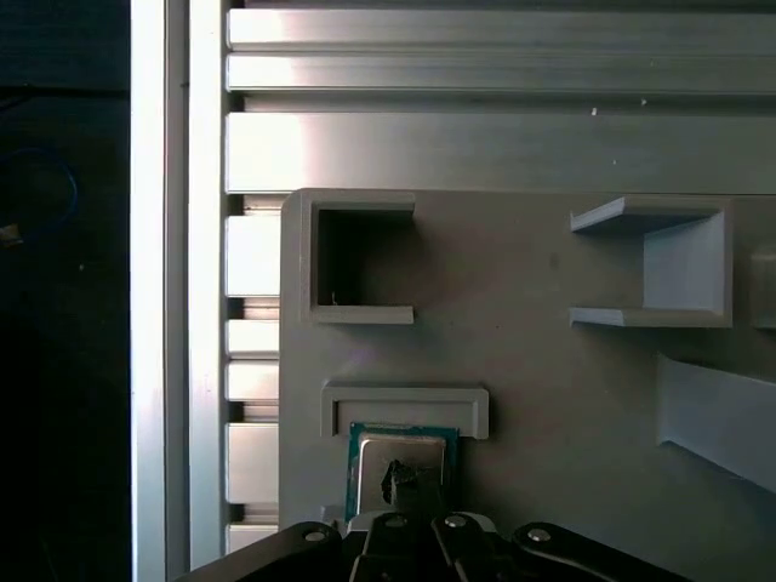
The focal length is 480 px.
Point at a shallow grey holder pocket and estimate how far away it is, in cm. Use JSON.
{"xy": [685, 233], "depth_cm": 15.3}
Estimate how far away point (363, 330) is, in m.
0.179
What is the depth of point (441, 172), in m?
0.184
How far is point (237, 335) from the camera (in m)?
0.186
